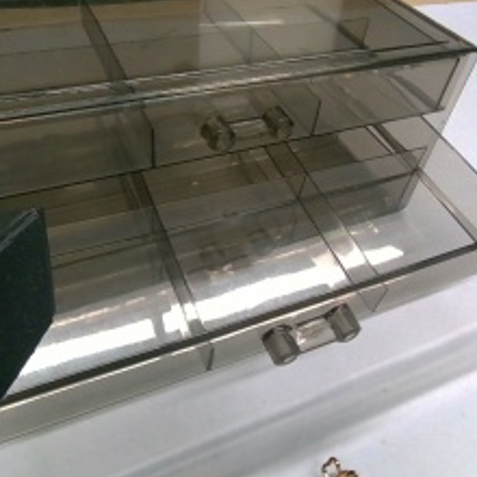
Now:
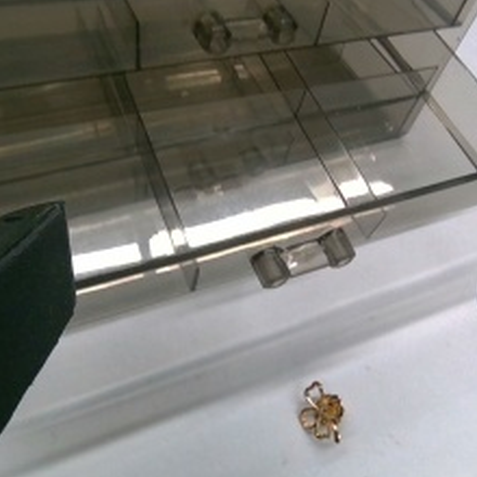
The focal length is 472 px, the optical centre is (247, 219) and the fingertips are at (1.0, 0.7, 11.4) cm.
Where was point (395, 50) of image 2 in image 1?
[389, 134]
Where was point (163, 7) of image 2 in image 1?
[175, 114]
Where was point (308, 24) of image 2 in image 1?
[304, 120]
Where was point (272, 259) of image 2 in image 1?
[281, 336]
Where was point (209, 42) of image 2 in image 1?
[215, 142]
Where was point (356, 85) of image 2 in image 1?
[355, 167]
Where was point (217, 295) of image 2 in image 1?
[232, 373]
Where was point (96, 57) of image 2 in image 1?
[116, 160]
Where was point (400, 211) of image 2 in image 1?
[401, 284]
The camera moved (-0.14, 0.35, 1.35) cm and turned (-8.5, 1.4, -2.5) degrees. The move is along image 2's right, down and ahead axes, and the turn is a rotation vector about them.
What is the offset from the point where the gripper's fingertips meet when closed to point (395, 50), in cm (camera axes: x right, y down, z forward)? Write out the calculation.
Match in image 1: (389, 134)
Lens distortion: small
Without the rotation = (389, 134) rotated by (8.5, -1.4, 2.5) degrees = (387, 66)
Shift in y = 66 − 50 = 16 px
Pixels from centre = 66 − 219 = -153 px
Depth = (focal length × move down − pixels from centre × move ahead) ÷ shift = (472 × 0.35 − (-153) × 1.35) ÷ 16 = (165.2 − (-206.55)) ÷ 16 = 371.75 ÷ 16 = 23.2 cm
Right of the camera = (x − centre x) × depth ÷ focal length = (395 − 247) × 23.2 ÷ 472 = 7.3 cm
Down from the camera = (y − centre y) × depth ÷ focal length = (50 − 219) × 23.2 ÷ 472 = -8.3 cm
Offset = (right, down, depth) − fingertips = (7.3, -8.3, 23.2) − (1.0, 0.7, 11.4) = (6.3, -9.0, 11.8) cm
Between the fingers? no
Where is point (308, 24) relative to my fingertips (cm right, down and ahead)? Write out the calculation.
Match in image 1: (304, 120)
Lens distortion: small
Without the rotation = (304, 120) rotated by (8.5, -1.4, 2.5) degrees = (301, 47)
Shift in y = 47 − 24 = 23 px
Pixels from centre = 47 − 219 = -172 px
Depth = (focal length × move down − pixels from centre × move ahead) ÷ shift = (472 × 0.35 − (-172) × 1.35) ÷ 23 = (165.2 − (-232.2)) ÷ 23 = 397.4 ÷ 23 = 17.3 cm
Right of the camera = (x − centre x) × depth ÷ focal length = (308 − 247) × 17.3 ÷ 472 = 2.2 cm
Down from the camera = (y − centre y) × depth ÷ focal length = (24 − 219) × 17.3 ÷ 472 = -7.1 cm
Offset = (right, down, depth) − fingertips = (2.2, -7.1, 17.3) − (1.0, 0.7, 11.4) = (1.2, -7.8, 5.9) cm
Between the fingers? no
